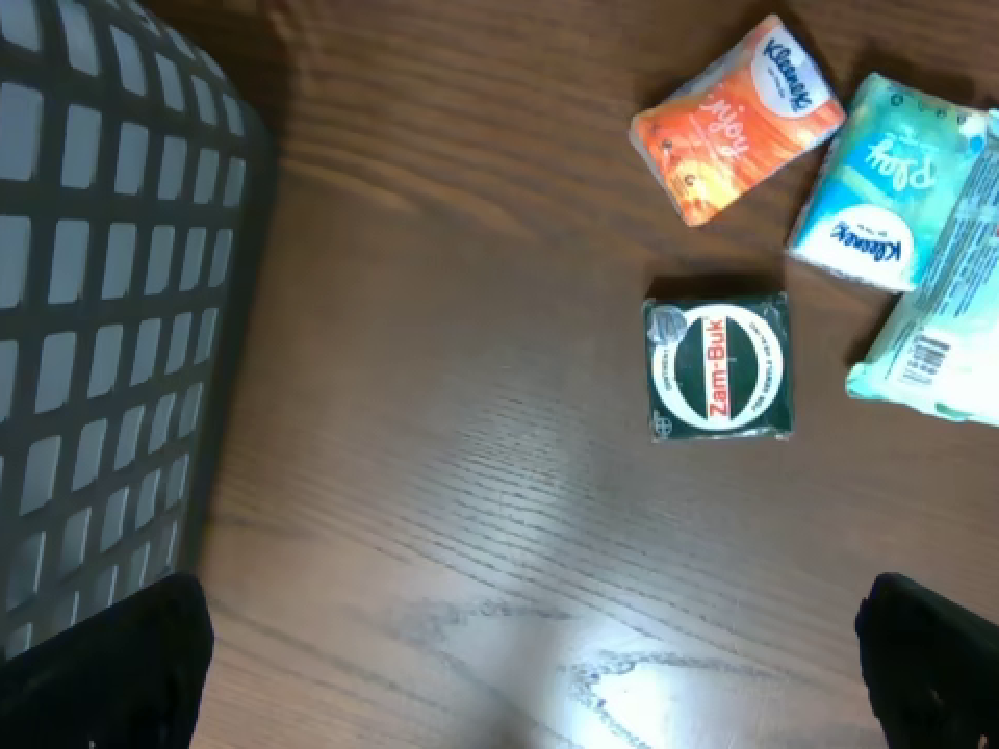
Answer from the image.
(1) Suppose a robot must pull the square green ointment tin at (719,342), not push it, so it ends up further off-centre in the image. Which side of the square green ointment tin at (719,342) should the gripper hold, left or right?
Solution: Right
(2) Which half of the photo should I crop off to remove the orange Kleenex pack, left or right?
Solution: Right
